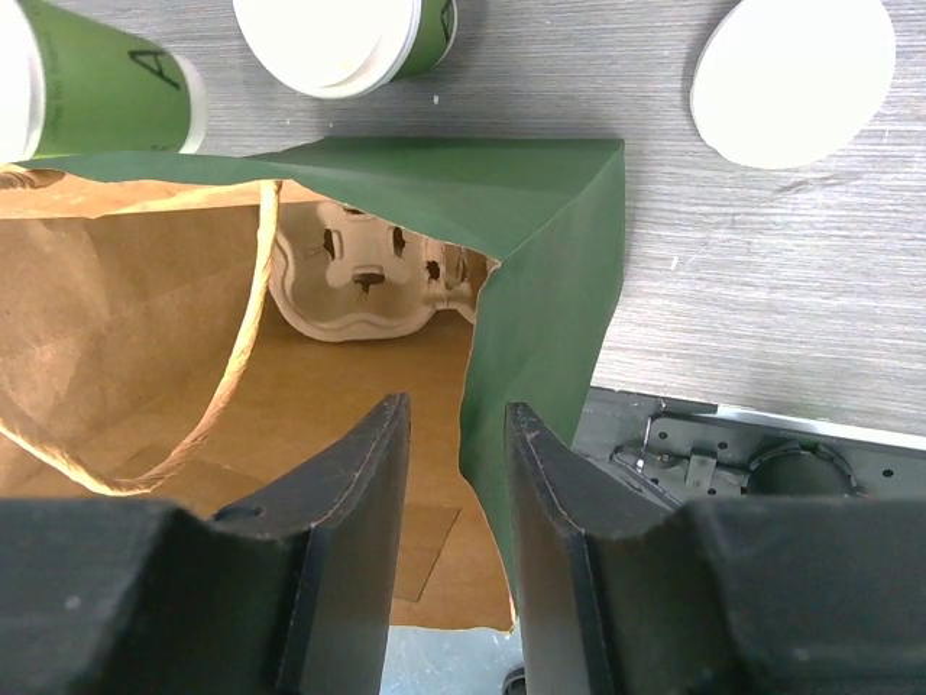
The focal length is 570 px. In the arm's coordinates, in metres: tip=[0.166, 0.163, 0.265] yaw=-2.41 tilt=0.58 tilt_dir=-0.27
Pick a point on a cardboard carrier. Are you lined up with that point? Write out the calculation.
Cardboard carrier: at (444, 274)
Going straight down, the gripper lands at: (454, 415)
Offset right in the image ≈ -0.076 m
Offset up in the image ≈ -0.018 m (measured in the arm's xy plane; from this camera angle, the point appears above the landing spot)
Image right, in the arm's axes = (cos(yaw), sin(yaw)) = (cos(-2.41), sin(-2.41)) = (-0.744, -0.668)
Image up, in the arm's axes = (-sin(yaw), cos(yaw)) = (0.668, -0.744)
Move = offset right * image right + offset up * image up = -0.076 * (-0.744, -0.668) + (-0.018) * (0.668, -0.744) = (0.045, 0.064) m
Goal = tip + move = (0.166, 0.163) + (0.045, 0.064) = (0.211, 0.227) m
Length of the move = sqrt(0.045^2 + 0.064^2) = 0.078 m
Lined up (within 0.02 m)? 0.078 >= 0.02, so no
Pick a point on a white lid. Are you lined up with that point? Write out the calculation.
White lid: at (796, 73)
Going straight down, the gripper lands at: (454, 415)
Offset right in the image ≈ 0.098 m
Offset up in the image ≈ 0.094 m
Image right, in the arm's axes = (cos(yaw), sin(yaw)) = (cos(-2.41), sin(-2.41)) = (-0.744, -0.668)
Image up, in the arm's axes = (-sin(yaw), cos(yaw)) = (0.668, -0.744)
Move = offset right * image right + offset up * image up = 0.098 * (-0.744, -0.668) + 0.094 * (0.668, -0.744) = (-0.010, -0.135) m
Goal = tip + move = (0.166, 0.163) + (-0.010, -0.135) = (0.156, 0.028) m
Length of the move = sqrt((-0.010)^2 + (-0.135)^2) = 0.135 m
Lined up (within 0.02 m)? 0.135 >= 0.02, so no
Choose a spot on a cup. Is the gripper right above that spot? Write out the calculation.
Cup: at (345, 51)
Going straight down, the gripper lands at: (454, 415)
Offset right in the image ≈ -0.101 m
Offset up in the image ≈ 0.099 m
Image right, in the arm's axes = (cos(yaw), sin(yaw)) = (cos(-2.41), sin(-2.41)) = (-0.744, -0.668)
Image up, in the arm's axes = (-sin(yaw), cos(yaw)) = (0.668, -0.744)
Move = offset right * image right + offset up * image up = -0.101 * (-0.744, -0.668) + 0.099 * (0.668, -0.744) = (0.141, -0.006) m
Goal = tip + move = (0.166, 0.163) + (0.141, -0.006) = (0.307, 0.157) m
Length of the move = sqrt(0.141^2 + (-0.006)^2) = 0.141 m
Lined up (within 0.02 m)? 0.141 >= 0.02, so no
